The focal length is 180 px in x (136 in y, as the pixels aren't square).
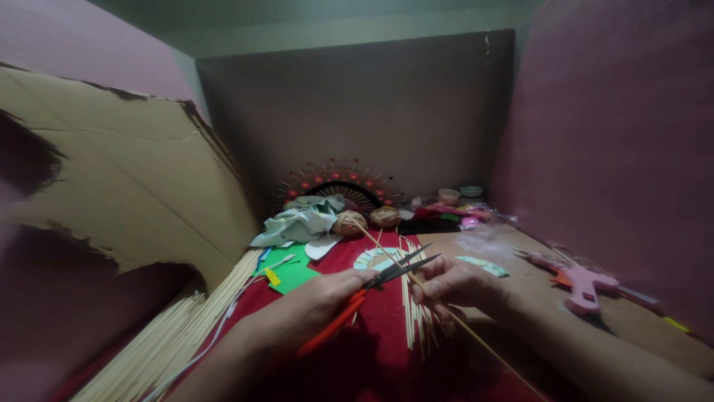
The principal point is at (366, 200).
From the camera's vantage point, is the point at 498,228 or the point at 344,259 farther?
the point at 498,228

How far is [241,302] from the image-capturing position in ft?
0.979

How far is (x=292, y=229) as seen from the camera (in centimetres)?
46.6

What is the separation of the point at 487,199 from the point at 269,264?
64.5 centimetres

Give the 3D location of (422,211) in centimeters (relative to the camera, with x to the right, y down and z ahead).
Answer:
(17.9, 4.6, 56.7)

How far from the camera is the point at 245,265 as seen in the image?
384 millimetres

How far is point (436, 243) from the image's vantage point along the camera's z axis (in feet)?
1.351

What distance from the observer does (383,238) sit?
1.482 ft

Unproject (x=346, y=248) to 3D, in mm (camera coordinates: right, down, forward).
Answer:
(-47, 152, 426)

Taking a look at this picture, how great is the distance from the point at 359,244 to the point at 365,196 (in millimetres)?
238

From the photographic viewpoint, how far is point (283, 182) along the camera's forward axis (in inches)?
22.53

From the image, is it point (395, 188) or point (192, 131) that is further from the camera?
point (395, 188)

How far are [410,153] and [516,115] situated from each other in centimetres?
27.8

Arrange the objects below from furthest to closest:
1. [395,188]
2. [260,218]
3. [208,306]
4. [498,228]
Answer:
[395,188]
[260,218]
[498,228]
[208,306]

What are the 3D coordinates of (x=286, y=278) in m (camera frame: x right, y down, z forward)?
(-0.152, 0.196, 0.337)

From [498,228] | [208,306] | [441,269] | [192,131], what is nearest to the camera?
[441,269]

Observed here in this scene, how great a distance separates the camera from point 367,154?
0.566 meters

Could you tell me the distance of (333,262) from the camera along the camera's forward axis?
1.253ft

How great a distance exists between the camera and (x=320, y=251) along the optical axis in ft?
1.343

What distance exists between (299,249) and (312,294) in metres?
0.265

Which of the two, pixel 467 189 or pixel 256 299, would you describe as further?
pixel 467 189

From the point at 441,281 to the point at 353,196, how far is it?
0.456m

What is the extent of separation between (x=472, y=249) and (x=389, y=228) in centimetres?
19.8
